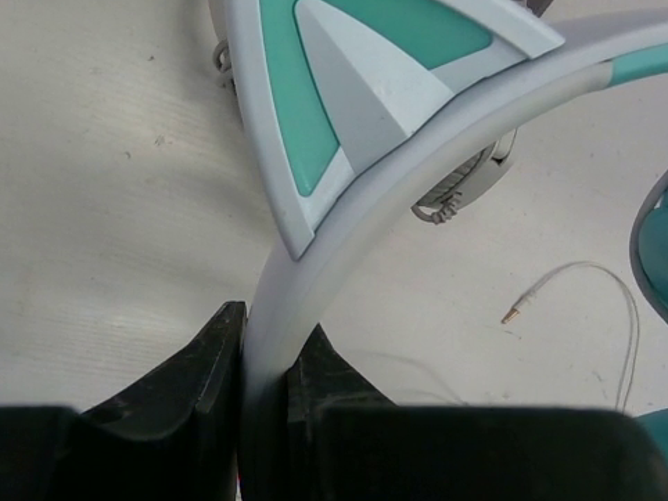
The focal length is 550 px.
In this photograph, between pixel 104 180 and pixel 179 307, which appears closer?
pixel 104 180

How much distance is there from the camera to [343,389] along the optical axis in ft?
0.285

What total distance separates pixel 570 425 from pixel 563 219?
17.79 inches

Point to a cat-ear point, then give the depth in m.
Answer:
(341, 58), 0.081 m

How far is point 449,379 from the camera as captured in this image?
421 millimetres

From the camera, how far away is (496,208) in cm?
42.0

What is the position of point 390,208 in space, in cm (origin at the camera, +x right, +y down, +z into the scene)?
(0.9, -0.7, 8.7)

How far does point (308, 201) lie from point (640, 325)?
51.6 centimetres

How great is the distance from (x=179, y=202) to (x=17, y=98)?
100 millimetres

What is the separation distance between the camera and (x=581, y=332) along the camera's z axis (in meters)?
0.478

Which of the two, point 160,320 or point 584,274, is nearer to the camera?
point 160,320

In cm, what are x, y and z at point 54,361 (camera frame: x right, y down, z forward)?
(-15.7, 6.3, 29.2)

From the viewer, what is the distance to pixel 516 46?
0.268ft

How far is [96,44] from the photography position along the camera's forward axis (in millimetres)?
282

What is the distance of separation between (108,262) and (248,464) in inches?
9.04

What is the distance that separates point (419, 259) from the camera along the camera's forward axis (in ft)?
1.293

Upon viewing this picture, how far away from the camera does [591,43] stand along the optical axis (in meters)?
0.081

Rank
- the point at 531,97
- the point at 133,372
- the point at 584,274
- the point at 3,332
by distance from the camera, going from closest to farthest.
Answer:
the point at 531,97 < the point at 3,332 < the point at 133,372 < the point at 584,274
